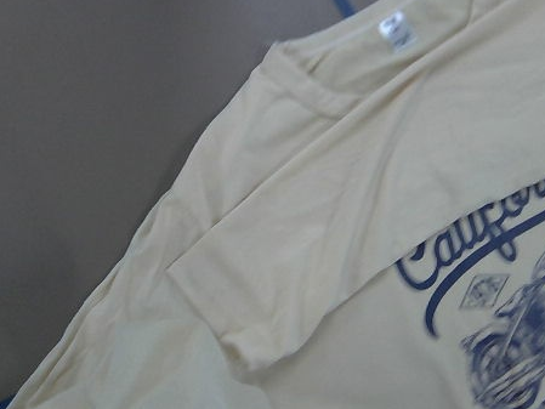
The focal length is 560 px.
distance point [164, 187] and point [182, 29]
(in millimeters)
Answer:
My estimate is 124 mm.
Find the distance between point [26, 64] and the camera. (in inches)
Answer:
The depth is 16.6 in.
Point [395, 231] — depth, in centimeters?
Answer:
Its depth is about 40.3 cm.
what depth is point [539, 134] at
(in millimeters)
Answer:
417 mm or so.
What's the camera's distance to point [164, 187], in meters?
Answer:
0.410 m, roughly.
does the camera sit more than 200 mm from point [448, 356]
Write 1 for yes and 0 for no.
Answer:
1
